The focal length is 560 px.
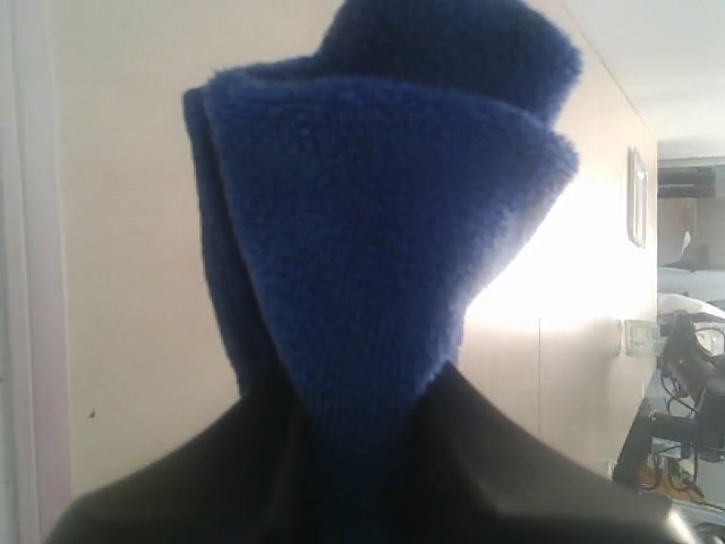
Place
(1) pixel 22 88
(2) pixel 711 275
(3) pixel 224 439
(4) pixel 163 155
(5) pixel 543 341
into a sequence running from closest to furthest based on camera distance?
(3) pixel 224 439, (1) pixel 22 88, (4) pixel 163 155, (5) pixel 543 341, (2) pixel 711 275

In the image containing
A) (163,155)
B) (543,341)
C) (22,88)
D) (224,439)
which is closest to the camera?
(224,439)

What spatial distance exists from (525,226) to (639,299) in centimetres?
107.3

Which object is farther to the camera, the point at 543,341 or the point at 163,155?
the point at 543,341

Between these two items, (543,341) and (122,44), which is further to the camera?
(543,341)

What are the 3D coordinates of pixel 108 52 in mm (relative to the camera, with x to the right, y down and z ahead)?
(-76, -59, 170)

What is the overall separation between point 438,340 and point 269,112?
4.3cm

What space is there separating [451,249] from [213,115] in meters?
0.04

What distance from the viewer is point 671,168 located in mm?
1404

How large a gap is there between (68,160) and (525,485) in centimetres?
15.0

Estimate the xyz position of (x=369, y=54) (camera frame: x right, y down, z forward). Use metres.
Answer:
(0.001, -0.030, 0.086)

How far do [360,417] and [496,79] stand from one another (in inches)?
2.21

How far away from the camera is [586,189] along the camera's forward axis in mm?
688

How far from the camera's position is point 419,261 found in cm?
8.3

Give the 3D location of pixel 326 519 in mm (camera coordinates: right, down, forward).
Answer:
(-6, 45, 93)

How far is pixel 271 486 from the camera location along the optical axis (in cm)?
5.9

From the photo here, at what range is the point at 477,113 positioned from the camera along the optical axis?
3.16 inches

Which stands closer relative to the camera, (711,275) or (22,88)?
(22,88)

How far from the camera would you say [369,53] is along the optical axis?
8.6 cm

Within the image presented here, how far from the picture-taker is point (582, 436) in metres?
0.67

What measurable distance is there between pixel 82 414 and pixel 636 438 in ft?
3.32

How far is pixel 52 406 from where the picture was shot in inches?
6.10

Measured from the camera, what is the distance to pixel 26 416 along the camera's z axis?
0.489ft
